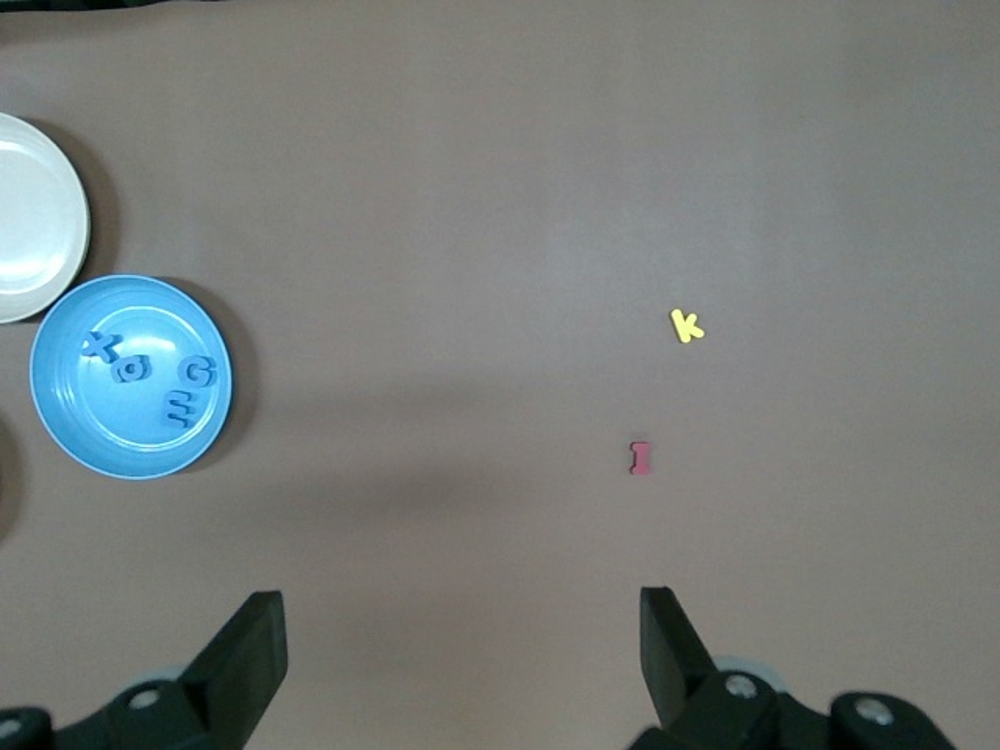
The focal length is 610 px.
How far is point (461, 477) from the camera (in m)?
0.60
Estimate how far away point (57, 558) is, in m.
0.62
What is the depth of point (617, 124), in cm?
56.6
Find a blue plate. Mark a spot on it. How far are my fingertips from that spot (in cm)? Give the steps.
Where the fingertips would meet: pixel (463, 598), depth ≈ 16.4 cm
Blue plate: pixel (130, 360), depth ≈ 59.3 cm
Forward = object depth - fingertip depth = 59.3 - 16.4 = 42.9 cm
Right of the fingertips ≈ -35.8 cm
Down from the fingertips ≈ -7.7 cm
Distance = √(forward² + right² + down²) = √(42.9² + (-35.8)² + (-7.7)²) = 56.4 cm
